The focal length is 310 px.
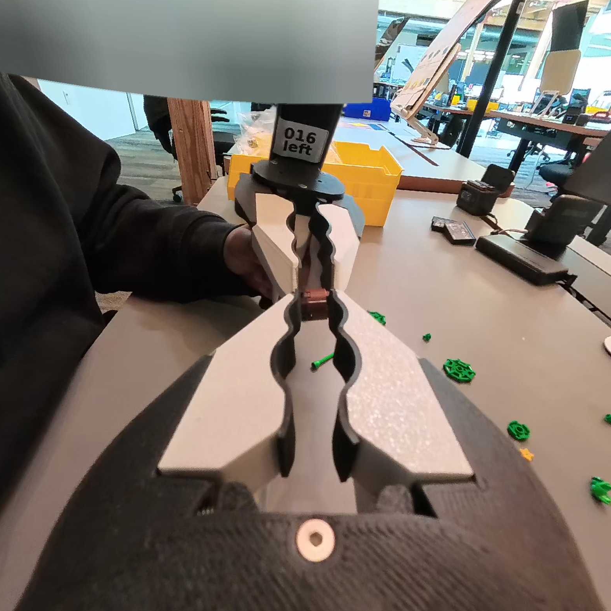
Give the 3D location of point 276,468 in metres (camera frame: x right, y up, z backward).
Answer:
(-0.006, -0.038, -0.071)

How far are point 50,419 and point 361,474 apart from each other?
26.4 centimetres

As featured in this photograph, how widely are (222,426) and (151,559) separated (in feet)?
0.092

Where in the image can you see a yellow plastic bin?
(364, 179)

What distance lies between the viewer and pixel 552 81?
218.9cm

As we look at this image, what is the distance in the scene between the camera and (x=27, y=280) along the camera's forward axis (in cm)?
23.8

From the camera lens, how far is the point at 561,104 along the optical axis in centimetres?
229.2

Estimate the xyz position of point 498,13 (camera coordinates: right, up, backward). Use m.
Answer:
(2.790, 4.159, -4.657)

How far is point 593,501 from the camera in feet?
0.667

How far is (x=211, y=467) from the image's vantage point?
0.063 m

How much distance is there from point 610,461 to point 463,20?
138.4 centimetres

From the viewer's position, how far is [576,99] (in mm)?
2228

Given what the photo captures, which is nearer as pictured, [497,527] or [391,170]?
[497,527]

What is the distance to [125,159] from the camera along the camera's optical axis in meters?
3.543

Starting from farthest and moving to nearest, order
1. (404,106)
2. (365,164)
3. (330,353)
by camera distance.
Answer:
(404,106) → (365,164) → (330,353)

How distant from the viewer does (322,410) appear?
25.4 cm

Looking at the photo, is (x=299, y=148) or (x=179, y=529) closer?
(x=179, y=529)

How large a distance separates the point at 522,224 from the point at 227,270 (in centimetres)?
65.0
